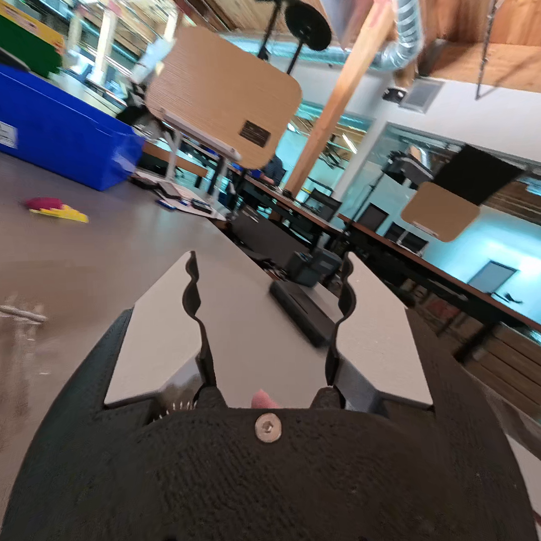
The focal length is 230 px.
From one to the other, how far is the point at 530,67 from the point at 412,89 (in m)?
1.180

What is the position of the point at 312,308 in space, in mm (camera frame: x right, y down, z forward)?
(66, 59, 353)

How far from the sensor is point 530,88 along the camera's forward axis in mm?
2548

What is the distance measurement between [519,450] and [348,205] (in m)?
4.012

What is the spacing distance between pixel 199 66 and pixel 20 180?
0.470m

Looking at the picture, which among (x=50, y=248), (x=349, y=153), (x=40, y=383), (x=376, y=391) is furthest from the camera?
(x=349, y=153)

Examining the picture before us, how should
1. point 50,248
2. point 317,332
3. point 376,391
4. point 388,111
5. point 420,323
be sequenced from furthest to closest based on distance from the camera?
point 388,111
point 317,332
point 50,248
point 420,323
point 376,391

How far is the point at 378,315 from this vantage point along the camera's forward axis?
0.085 m

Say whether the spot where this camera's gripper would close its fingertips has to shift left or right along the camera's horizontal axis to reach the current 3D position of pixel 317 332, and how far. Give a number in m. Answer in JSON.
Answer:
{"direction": "right", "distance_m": 0.062}

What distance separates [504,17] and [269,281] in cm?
419.1

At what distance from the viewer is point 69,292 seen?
0.612 feet

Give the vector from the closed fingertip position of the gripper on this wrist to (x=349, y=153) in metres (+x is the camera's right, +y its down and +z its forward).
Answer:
(1.444, -2.115, 3.994)

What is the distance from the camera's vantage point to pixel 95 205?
1.112 feet

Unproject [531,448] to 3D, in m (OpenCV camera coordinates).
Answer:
(2.265, 1.541, 1.969)

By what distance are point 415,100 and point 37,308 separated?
14.871 feet

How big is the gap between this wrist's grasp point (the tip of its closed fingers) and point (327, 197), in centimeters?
260.6

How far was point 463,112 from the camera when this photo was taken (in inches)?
116.19

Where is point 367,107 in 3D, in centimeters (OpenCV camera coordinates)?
(155.2, -260.9, 363.9)

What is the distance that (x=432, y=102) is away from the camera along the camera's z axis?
124.07 inches

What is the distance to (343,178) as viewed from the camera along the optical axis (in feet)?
12.671

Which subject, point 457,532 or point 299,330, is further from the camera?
point 299,330

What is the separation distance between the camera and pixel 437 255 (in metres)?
3.143

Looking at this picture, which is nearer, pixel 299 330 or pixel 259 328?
pixel 259 328

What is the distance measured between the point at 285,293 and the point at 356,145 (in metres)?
4.654

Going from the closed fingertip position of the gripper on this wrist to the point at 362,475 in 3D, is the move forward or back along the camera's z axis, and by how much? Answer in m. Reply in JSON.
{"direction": "back", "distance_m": 0.110}

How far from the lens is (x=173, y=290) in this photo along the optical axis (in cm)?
9.8

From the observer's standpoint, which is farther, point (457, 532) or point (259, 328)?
point (259, 328)
